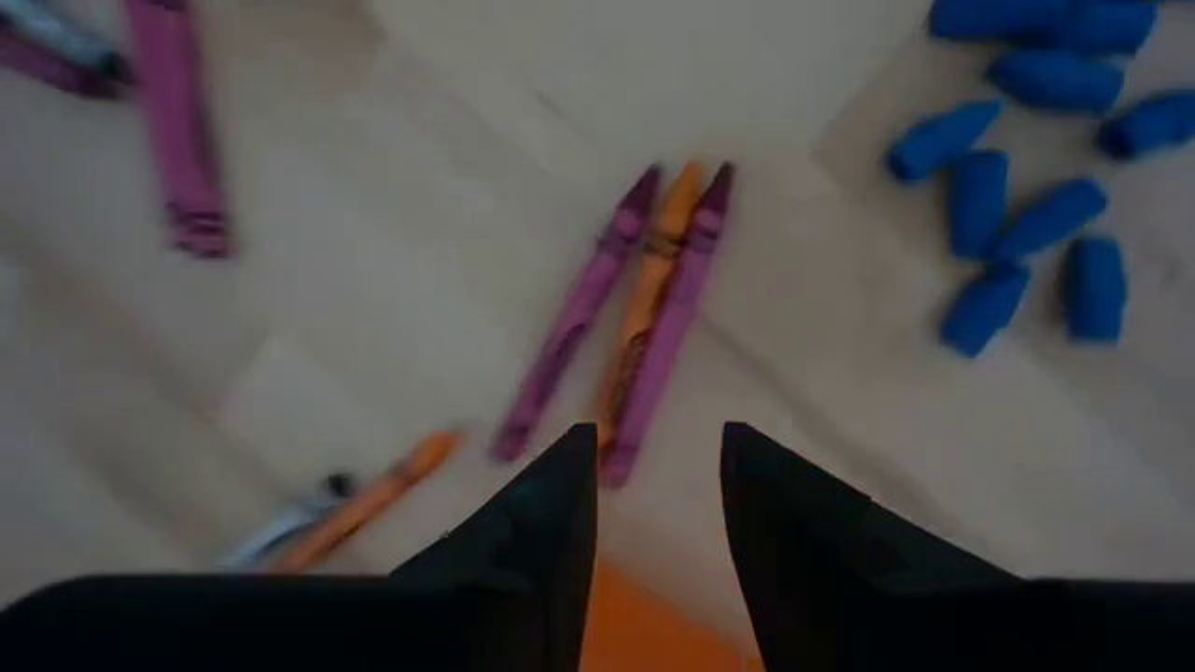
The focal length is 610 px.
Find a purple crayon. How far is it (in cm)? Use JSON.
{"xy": [628, 224], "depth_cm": 15.7}
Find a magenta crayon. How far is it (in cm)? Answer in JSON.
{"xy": [180, 150], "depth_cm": 17.2}
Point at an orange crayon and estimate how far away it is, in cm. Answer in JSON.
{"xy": [665, 236], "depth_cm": 15.5}
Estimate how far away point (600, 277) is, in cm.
16.2
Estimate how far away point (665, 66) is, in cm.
15.1
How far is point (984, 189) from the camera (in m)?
0.138
